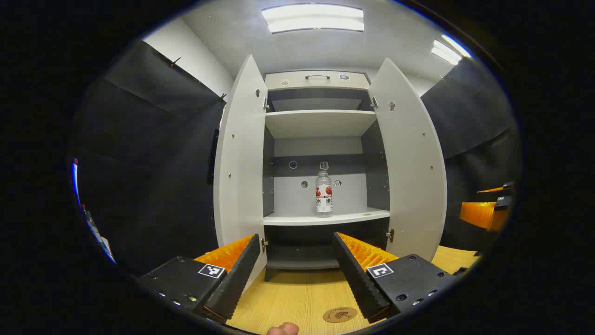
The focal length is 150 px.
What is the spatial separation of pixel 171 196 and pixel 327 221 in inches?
33.63

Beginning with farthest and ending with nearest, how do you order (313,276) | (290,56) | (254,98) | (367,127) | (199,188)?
1. (290,56)
2. (199,188)
3. (367,127)
4. (313,276)
5. (254,98)

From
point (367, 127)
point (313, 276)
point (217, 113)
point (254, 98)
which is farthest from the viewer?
point (217, 113)

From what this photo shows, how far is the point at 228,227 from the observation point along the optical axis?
236 mm

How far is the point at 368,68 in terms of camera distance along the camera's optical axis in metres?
1.761

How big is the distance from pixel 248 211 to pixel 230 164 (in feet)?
0.480

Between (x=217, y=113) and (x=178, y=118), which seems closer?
(x=178, y=118)

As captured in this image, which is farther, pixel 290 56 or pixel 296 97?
pixel 290 56

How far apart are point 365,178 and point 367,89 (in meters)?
0.507

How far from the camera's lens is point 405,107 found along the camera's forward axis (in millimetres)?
313

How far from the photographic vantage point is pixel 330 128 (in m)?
0.660

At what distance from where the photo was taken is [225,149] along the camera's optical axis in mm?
254

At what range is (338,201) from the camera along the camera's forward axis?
71.7 cm

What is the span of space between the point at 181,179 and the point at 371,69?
3.032 m

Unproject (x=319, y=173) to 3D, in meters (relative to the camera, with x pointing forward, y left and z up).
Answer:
(0.553, -0.085, -0.019)

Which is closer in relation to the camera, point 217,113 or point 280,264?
point 280,264

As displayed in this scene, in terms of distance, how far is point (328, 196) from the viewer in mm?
516

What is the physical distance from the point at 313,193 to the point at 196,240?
87.0 cm

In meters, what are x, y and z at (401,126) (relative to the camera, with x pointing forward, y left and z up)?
(0.358, -0.324, 0.149)

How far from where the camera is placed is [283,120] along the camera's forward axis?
581 mm

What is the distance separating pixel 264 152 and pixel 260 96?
253 mm

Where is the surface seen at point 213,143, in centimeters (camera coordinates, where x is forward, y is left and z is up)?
(106.9, 68.5, 24.1)

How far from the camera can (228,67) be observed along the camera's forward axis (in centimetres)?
174.2
